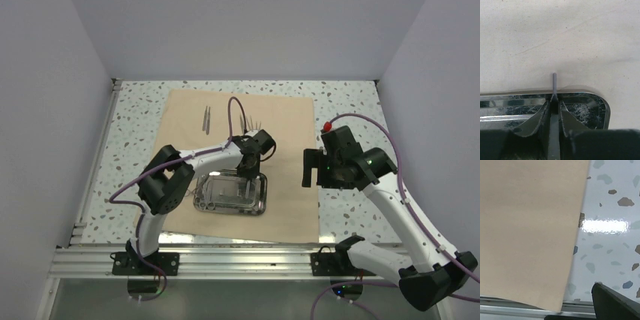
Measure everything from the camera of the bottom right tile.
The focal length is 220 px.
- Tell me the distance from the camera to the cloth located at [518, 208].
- Approximately 302 millimetres.
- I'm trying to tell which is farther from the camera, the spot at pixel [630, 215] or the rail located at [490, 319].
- The rail located at [490, 319].
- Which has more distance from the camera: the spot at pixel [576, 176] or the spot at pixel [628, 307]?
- The spot at pixel [576, 176].
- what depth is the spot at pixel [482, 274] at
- Approximately 332 millimetres.
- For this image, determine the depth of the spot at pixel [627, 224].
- Approximately 311 millimetres.
